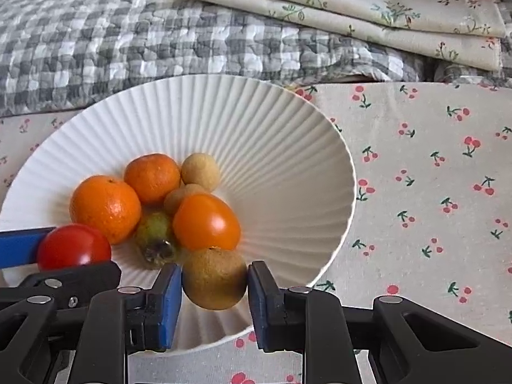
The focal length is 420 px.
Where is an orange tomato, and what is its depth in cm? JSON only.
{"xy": [206, 222], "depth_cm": 21.9}
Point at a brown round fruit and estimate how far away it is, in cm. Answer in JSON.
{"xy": [213, 278], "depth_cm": 13.2}
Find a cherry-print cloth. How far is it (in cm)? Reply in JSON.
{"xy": [465, 189], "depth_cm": 23.7}
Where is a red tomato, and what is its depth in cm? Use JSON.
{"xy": [73, 245], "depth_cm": 19.1}
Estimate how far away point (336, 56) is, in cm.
32.1
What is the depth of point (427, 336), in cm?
7.5
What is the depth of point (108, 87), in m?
0.367
